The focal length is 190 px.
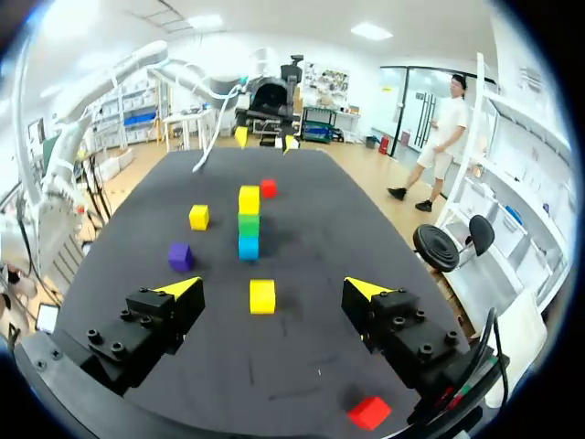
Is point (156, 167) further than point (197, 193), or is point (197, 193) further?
point (156, 167)

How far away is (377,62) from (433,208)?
4.00 metres

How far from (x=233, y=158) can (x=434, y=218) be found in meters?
2.51

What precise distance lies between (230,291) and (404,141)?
4.62 metres

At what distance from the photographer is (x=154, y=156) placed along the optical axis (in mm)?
2756

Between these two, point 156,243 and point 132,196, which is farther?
point 132,196

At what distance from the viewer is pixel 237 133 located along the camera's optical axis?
1.192 ft

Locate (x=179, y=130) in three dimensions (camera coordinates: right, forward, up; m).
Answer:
(-2.063, 3.348, 1.703)

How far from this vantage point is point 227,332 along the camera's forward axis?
0.643 feet

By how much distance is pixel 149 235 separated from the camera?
0.31 metres

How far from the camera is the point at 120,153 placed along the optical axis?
238.6 cm

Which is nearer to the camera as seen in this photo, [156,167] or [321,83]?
[156,167]

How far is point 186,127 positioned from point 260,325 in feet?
10.15

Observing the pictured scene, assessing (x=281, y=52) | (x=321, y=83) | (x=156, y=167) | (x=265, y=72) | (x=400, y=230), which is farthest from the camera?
(x=321, y=83)

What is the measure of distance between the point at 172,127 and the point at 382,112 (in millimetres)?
4935

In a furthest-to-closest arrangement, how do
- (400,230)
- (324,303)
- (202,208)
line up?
(400,230) > (202,208) > (324,303)

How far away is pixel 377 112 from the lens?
4079 mm

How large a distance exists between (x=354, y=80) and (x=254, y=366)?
5.26m

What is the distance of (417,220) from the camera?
5.953 ft

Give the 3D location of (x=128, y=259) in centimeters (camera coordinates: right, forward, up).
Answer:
(-26.5, 25.6, -8.2)

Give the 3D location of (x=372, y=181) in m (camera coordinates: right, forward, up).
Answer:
(1.331, 2.529, 0.449)

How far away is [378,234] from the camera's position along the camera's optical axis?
1.220 feet

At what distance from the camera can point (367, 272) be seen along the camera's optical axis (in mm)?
289
